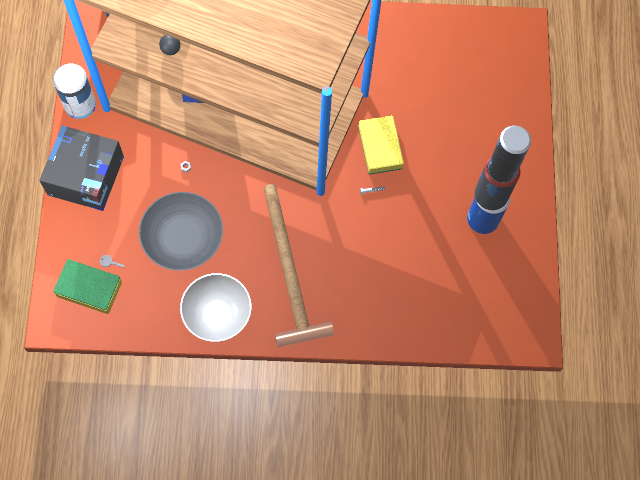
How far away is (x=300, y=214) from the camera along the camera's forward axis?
7.240 feet

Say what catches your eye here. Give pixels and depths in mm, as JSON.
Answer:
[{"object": "ball", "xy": [169, 45], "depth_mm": 2032}, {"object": "sponge", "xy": [380, 145], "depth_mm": 2230}]

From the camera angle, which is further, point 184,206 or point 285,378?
point 285,378

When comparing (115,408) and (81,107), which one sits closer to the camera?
(81,107)

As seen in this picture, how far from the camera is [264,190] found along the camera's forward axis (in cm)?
220.6

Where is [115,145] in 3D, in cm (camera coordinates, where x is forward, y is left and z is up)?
(216.3, 40.3, 18.6)

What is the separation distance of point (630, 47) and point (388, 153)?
1236 millimetres

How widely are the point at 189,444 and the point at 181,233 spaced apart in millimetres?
752

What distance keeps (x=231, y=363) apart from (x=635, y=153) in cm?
124.7

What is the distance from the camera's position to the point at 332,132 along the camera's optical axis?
2251 millimetres

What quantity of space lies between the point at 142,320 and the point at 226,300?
0.167 metres

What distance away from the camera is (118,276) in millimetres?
2118

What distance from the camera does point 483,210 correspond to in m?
2.093

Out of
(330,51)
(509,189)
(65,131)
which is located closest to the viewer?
(330,51)

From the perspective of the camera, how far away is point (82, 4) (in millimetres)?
2359

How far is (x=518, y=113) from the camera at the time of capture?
2.295m

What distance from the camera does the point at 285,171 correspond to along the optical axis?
87.39 inches

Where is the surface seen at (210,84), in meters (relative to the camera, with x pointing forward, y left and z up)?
(2.047, 0.204, 0.290)
